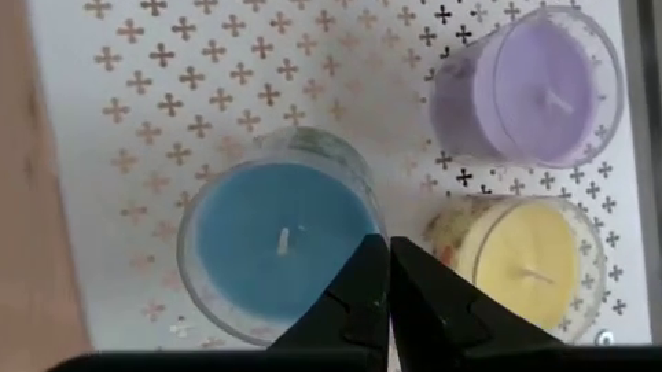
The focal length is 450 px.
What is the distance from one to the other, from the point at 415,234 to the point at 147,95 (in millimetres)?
105

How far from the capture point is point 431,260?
0.089 metres

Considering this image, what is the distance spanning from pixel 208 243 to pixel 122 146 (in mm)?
55

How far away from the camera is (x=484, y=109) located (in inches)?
5.49

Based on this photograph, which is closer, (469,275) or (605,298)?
(469,275)

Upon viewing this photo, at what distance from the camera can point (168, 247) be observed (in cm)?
14.4

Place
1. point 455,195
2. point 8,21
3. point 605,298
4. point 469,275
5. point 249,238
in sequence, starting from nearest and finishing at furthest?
point 249,238, point 469,275, point 455,195, point 605,298, point 8,21

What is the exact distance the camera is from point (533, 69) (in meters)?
0.143

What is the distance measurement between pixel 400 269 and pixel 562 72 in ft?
0.343

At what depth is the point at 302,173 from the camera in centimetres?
10.7

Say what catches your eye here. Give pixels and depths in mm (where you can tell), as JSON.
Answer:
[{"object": "glass", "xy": [529, 92]}, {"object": "blue candle", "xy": [278, 245], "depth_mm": 108}]

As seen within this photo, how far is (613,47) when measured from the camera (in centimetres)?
18.7

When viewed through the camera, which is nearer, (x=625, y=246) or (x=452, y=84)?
(x=452, y=84)

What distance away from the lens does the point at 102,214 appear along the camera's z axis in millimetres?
139

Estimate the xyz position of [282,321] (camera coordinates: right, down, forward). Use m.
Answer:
(-0.012, 0.033, 0.109)

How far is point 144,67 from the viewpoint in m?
0.141

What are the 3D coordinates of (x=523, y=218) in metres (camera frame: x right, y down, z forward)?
(0.062, 0.011, 0.140)

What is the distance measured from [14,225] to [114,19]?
7.59 inches
